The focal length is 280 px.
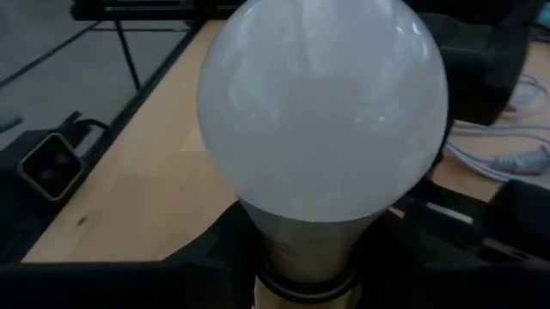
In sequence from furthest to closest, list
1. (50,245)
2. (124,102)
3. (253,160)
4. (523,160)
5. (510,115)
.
(124,102) > (510,115) > (523,160) > (50,245) > (253,160)

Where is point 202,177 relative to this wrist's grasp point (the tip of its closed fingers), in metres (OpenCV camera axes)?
(-0.079, 0.001, 0.149)

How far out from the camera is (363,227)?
0.217 ft

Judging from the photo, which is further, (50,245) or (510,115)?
(510,115)

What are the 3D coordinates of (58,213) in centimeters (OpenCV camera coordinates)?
(-18.4, 4.8, 23.4)

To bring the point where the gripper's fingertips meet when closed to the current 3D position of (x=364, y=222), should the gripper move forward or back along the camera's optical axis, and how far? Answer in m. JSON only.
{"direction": "back", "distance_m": 0.048}

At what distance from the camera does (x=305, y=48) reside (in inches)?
2.06

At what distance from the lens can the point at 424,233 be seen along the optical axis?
7.2 centimetres

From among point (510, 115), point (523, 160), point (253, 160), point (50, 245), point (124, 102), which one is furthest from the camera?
point (124, 102)

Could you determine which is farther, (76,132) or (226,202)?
(76,132)

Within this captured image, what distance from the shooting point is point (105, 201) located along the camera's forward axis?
24.2 centimetres

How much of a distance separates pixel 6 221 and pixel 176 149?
14.2 centimetres

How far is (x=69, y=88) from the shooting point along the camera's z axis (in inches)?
71.45

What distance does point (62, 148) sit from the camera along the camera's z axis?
236 mm

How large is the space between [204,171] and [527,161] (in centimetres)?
29.1

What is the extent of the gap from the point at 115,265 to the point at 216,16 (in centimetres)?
59.3

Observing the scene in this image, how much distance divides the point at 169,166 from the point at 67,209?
0.090 m

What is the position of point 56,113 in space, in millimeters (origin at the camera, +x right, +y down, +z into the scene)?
(-1277, -245, 1604)

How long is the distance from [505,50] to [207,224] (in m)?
0.205

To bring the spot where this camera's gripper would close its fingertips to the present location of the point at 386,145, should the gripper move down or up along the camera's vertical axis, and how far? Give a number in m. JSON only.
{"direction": "up", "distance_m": 0.021}

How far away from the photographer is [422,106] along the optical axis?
0.054m

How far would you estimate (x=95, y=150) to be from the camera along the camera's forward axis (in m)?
0.288

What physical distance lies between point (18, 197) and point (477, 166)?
384 mm

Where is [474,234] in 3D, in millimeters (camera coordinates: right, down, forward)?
(90, 36, 127)

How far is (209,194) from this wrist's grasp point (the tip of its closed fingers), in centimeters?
15.2

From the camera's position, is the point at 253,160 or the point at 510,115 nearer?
the point at 253,160

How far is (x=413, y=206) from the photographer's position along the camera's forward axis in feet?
0.486
